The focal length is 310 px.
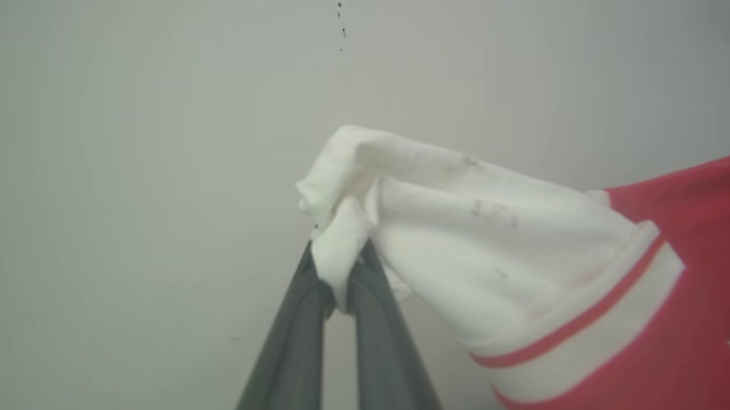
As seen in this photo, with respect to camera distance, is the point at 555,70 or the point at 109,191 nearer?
the point at 109,191

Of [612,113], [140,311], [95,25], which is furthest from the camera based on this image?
[612,113]

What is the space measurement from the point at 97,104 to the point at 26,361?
34.3cm

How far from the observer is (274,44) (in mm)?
337

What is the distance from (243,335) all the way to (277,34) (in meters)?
0.371

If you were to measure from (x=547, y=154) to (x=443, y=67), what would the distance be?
19.1 centimetres

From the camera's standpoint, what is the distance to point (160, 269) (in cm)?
35.8

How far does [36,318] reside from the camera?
0.339 metres

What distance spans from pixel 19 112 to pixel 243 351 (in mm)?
377

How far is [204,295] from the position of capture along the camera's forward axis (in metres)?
0.374

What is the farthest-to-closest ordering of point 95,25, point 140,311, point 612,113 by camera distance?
point 612,113, point 140,311, point 95,25

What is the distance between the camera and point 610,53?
0.425 meters

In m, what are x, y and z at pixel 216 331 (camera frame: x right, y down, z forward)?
(-0.192, 0.164, 0.386)

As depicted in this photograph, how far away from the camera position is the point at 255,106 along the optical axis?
1.133 ft

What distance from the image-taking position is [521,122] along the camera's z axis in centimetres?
41.7

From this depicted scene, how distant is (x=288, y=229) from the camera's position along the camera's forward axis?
380 millimetres

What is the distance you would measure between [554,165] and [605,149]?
0.289 feet

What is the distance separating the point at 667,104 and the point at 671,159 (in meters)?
0.085

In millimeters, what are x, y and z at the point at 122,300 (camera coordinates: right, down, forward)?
(-298, 118, 356)

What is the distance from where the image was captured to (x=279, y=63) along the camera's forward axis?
34.2 centimetres

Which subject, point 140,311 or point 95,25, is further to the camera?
point 140,311

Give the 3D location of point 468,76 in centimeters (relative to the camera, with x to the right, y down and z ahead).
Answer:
(12.9, -16.1, 38.9)
